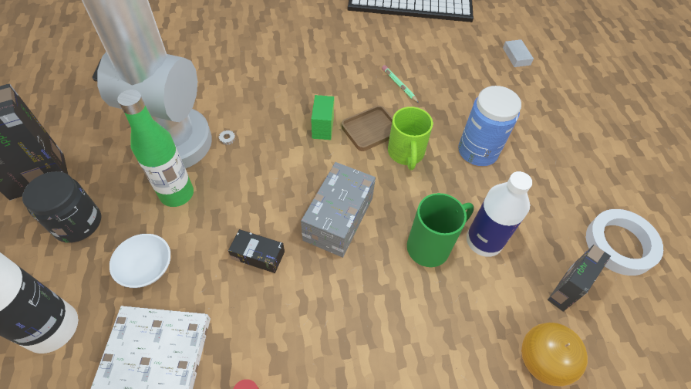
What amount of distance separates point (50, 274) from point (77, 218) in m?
0.101

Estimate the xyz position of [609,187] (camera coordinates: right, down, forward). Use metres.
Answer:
(0.487, -0.014, 0.849)

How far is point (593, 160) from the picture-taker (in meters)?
0.883

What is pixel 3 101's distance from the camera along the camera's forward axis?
0.683 m

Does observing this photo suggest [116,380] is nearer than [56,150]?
Yes

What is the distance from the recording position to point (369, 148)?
87.9cm

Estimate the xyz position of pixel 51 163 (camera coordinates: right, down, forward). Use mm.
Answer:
(-493, -52, 771)

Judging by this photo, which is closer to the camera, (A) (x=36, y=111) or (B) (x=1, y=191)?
(B) (x=1, y=191)

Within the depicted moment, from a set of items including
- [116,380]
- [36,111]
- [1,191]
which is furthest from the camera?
[36,111]

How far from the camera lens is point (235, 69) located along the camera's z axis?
989mm

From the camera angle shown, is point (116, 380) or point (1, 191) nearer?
point (116, 380)

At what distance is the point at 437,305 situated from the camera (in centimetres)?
71.4

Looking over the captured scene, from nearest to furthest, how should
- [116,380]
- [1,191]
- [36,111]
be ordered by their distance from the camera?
[116,380] → [1,191] → [36,111]

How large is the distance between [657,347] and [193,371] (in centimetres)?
67.8

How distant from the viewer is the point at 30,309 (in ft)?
1.886

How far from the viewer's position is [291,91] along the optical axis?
0.957m

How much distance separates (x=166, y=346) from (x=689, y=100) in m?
1.120

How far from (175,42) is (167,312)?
0.638m

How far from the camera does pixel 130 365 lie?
0.631m

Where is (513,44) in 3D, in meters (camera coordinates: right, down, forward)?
(0.377, -0.337, 1.033)

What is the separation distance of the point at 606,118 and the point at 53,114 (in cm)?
110.9

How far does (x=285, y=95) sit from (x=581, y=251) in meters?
0.626

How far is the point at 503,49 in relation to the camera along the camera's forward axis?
3.443 feet
